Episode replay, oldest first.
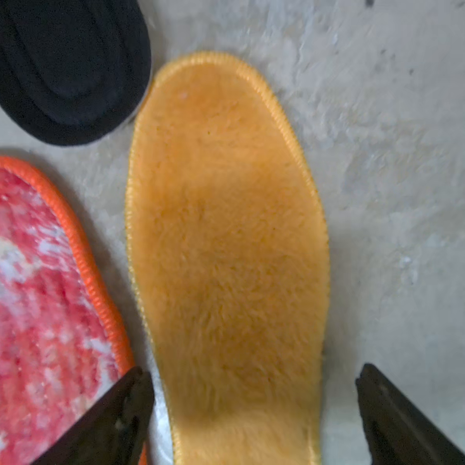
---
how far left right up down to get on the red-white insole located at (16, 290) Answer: left: 95mm and up: 21mm
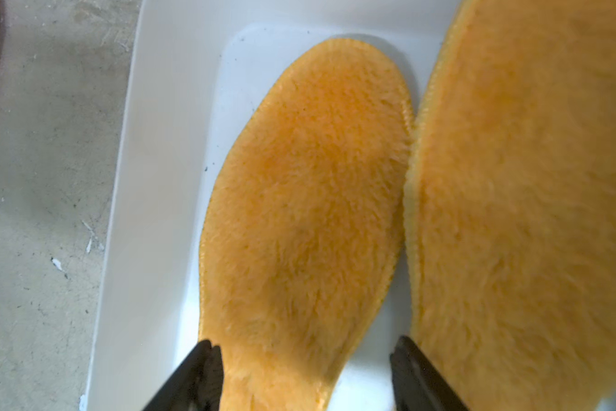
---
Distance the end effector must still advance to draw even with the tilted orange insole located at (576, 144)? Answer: 20mm
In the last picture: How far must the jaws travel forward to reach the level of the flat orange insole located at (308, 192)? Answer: 41mm
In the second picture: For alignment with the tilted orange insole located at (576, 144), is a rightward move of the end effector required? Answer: yes
